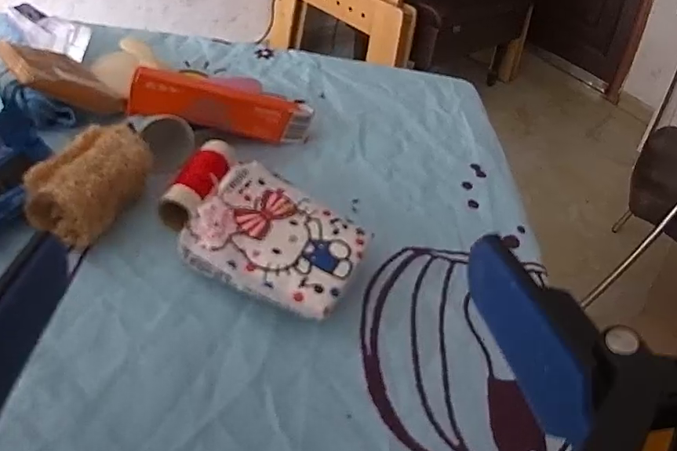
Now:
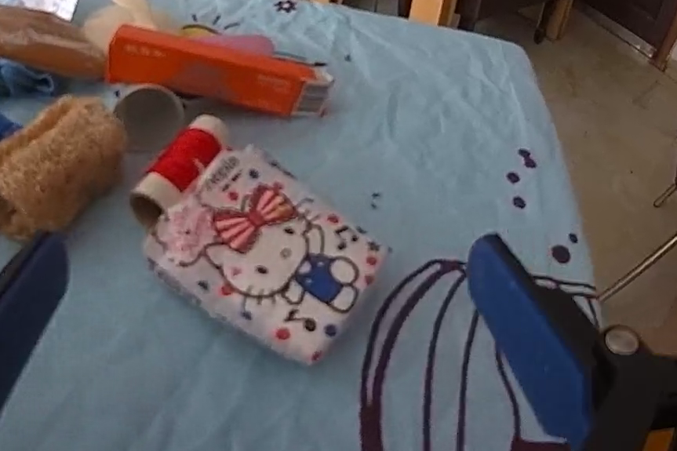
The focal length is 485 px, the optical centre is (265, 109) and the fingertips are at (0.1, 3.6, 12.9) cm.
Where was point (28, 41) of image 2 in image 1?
[55, 78]
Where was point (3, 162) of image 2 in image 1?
[54, 174]
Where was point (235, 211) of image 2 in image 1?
[250, 209]
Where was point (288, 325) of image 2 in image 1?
[301, 290]
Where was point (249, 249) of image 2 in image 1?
[264, 237]
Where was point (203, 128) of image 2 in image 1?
[214, 149]
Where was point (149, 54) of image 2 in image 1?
[165, 90]
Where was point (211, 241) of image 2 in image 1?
[234, 231]
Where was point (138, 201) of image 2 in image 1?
[166, 207]
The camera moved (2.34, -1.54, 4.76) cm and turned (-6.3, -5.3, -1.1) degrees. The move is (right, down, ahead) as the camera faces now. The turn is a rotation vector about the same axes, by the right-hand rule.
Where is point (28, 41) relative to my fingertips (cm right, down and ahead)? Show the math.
In image 1: (55, 78)
Lens distortion: too large to triangulate
Depth by eye ≈ 22.3 cm
Right of the camera ≈ -12.0 cm
Down from the camera ≈ -3.5 cm
From the fingertips = (right, down, depth) − fingertips = (-12.0, -3.5, 22.3) − (0.1, 3.6, 12.9) = (-12.1, -7.1, 9.4) cm
Between the fingers? no
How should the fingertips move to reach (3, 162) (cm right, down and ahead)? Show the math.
In image 1: (54, 174)
Lens distortion: too large to triangulate
Depth by eye ≈ 16.8 cm
Right of the camera ≈ -10.2 cm
Down from the camera ≈ 2.1 cm
From the fingertips = (right, down, depth) − fingertips = (-10.2, 2.1, 16.8) − (0.1, 3.6, 12.9) = (-10.3, -1.5, 3.9) cm
Between the fingers? no
